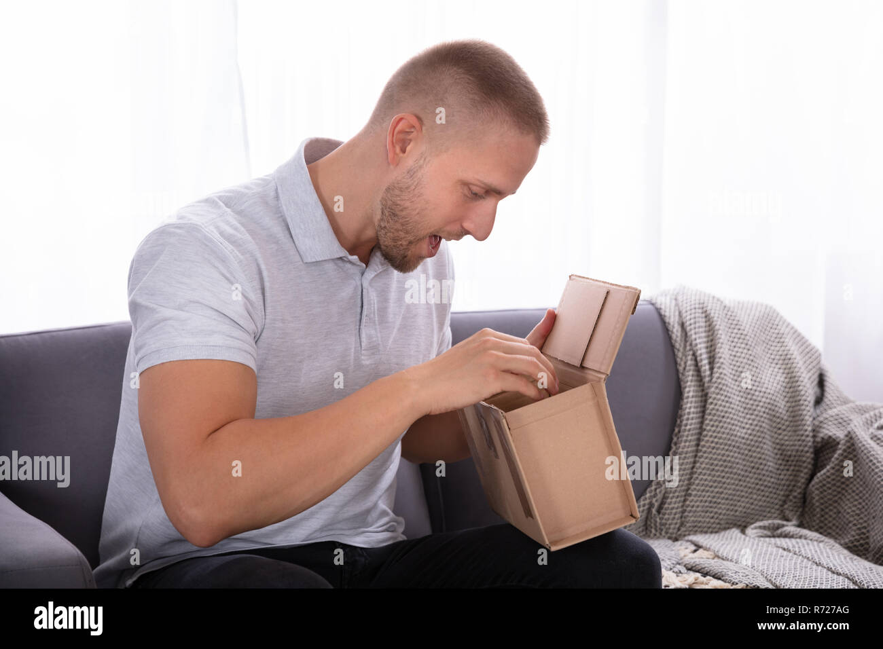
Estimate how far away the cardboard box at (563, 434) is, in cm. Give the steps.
Opposite edges: (570, 276), (568, 547)
Physical size ≈ 35.8 cm
Size in pixels = √((570 − 568)² + (547 − 276)²) = 271 px
Focal length ≈ 770 px
Distance = focal length × physical size / size in pixels = 770 × 35.8 / 271 = 101.7 cm
